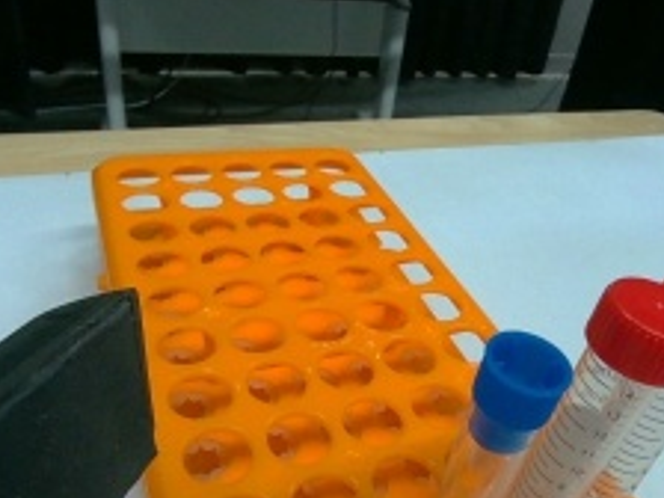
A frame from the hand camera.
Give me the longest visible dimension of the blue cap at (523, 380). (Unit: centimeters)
2.3cm
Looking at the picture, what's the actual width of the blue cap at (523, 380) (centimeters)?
1.4cm
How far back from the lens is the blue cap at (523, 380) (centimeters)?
11.5cm
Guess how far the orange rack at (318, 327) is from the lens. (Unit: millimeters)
224mm
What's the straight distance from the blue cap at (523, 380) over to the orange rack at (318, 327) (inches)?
4.8in
